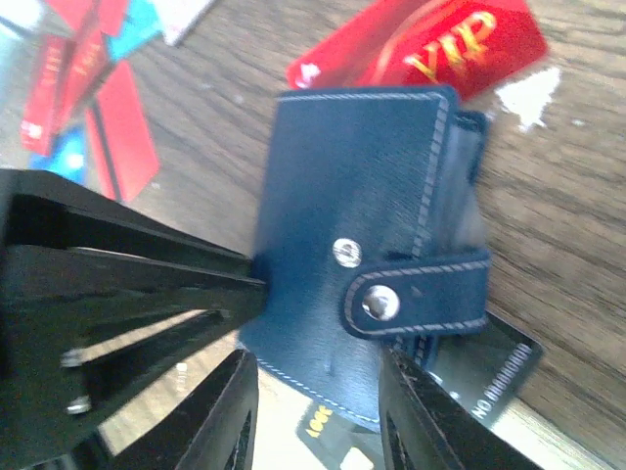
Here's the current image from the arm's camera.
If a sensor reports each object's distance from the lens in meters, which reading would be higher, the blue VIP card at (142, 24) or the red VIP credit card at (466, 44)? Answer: The blue VIP card.
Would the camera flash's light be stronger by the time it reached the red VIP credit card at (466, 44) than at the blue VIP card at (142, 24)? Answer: Yes.
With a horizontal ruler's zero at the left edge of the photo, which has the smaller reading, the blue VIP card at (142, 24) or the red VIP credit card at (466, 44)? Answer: The blue VIP card.
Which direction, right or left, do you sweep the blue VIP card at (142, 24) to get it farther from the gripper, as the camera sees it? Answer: Left.
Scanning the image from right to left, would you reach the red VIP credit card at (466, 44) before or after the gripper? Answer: Before.
